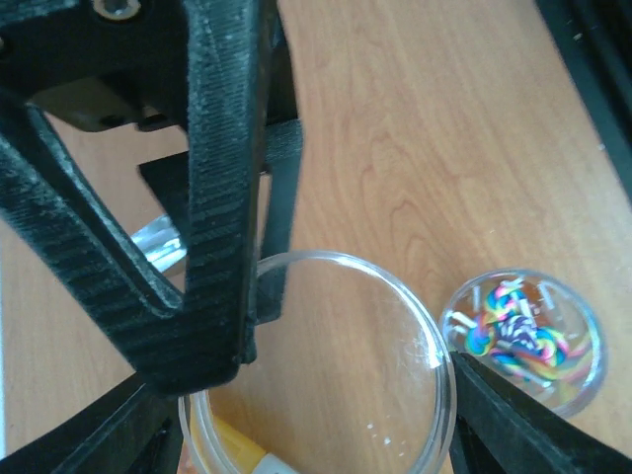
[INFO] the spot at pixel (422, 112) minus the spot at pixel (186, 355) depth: 240 millimetres
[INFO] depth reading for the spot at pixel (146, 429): 73 millimetres
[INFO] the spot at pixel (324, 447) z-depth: 305 millimetres
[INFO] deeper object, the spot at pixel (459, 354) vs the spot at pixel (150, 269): The spot at pixel (459, 354)
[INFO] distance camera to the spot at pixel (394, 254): 301 millimetres
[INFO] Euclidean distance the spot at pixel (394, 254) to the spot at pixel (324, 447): 163 millimetres
